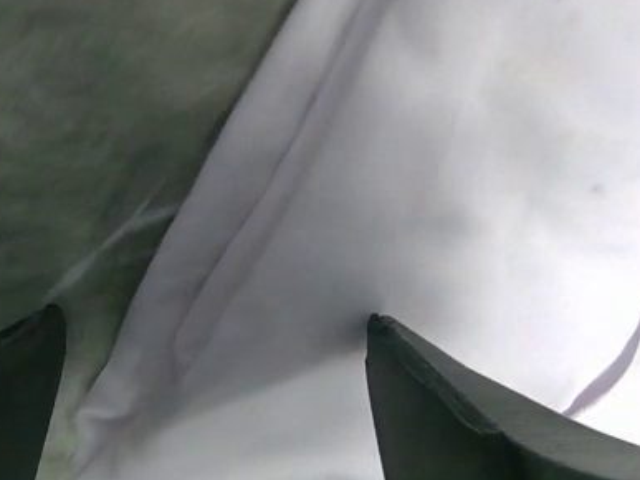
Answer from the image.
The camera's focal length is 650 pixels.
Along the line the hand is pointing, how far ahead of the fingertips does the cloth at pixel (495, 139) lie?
0.035 meters in the pointing direction.
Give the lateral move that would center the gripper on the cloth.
Close to 0.066 meters to the right.
